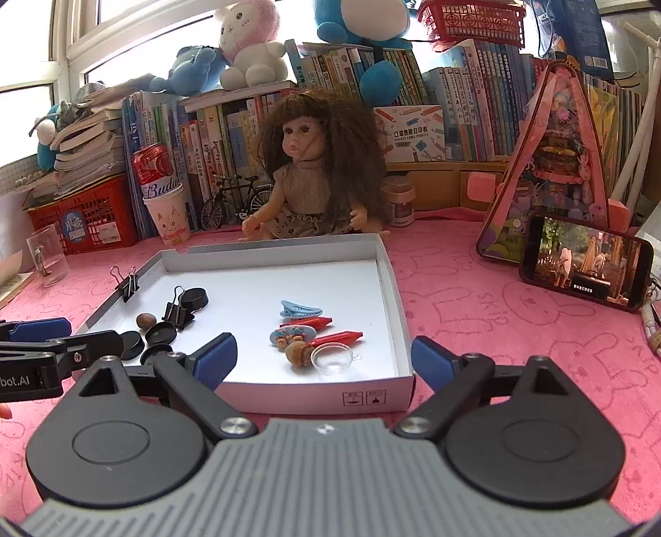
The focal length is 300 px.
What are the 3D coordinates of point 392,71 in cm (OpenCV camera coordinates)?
(10.8, -31.4, 42.8)

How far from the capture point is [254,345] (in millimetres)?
256

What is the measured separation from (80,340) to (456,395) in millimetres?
177

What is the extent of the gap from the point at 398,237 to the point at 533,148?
0.231m

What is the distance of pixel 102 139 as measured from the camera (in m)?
0.448

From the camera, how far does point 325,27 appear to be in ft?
1.382

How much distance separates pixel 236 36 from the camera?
476 mm

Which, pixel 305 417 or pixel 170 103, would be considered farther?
pixel 170 103

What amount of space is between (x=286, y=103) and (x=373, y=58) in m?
0.219

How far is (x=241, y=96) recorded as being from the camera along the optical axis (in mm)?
474

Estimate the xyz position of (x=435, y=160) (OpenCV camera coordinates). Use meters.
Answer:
(0.184, -0.175, 0.481)

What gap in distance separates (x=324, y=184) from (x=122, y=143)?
427mm

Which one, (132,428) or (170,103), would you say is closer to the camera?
(132,428)

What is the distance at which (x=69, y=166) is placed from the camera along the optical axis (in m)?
0.465

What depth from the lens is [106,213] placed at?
52.0 cm

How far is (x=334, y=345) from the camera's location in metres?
0.231

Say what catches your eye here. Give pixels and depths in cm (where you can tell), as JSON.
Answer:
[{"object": "white tray", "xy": [388, 289]}, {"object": "blue hair clip", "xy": [299, 308], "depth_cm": 28.4}, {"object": "doll", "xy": [313, 174], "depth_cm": 42.7}, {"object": "pink toy house", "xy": [549, 174], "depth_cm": 27.2}, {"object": "brown nut", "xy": [146, 319], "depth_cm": 27.3}, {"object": "black binder clip", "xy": [178, 316], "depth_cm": 28.1}]

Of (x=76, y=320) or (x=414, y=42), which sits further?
(x=414, y=42)
